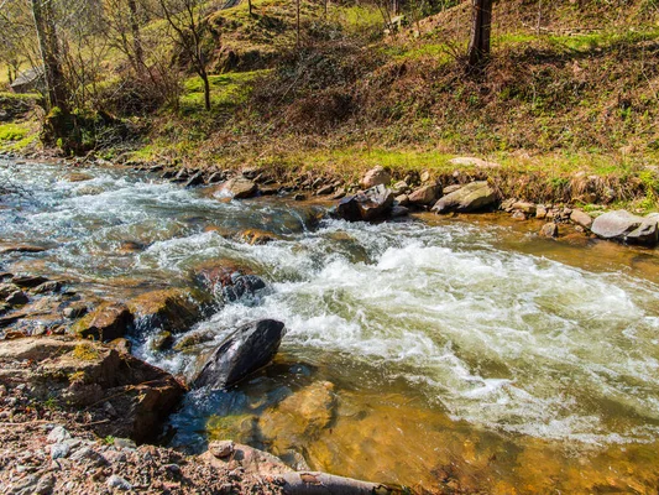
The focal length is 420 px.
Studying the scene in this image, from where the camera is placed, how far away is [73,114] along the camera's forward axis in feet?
57.0

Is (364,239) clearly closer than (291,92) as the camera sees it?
Yes

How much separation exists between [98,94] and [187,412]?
66.5ft

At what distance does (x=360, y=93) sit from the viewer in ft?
56.3

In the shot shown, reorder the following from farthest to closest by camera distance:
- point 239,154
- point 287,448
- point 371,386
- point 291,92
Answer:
point 291,92
point 239,154
point 371,386
point 287,448

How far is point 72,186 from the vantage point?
12.2 metres

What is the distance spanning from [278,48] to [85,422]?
23.5 metres

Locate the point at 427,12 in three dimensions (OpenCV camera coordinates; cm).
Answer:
(582, -1398, 2497)

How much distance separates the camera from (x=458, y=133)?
13971 millimetres

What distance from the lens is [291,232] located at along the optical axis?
30.3 feet

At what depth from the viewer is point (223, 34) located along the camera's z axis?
81.7 feet

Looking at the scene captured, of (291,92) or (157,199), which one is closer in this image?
(157,199)

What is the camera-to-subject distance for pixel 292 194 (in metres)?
11.8

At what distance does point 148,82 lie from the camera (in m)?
20.2

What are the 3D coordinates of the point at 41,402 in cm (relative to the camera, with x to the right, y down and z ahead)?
(-211, 114, 304)

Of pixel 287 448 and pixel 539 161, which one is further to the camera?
pixel 539 161

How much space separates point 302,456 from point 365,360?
1575mm

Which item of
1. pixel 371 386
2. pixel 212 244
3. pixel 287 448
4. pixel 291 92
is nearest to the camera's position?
pixel 287 448

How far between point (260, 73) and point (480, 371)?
66.2 feet

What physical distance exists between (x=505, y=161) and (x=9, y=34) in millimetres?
16226

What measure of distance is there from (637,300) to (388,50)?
56.8 feet

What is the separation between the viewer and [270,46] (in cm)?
2376

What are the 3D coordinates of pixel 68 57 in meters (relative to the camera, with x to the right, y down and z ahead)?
(-11.07, -8.05, 17.63)
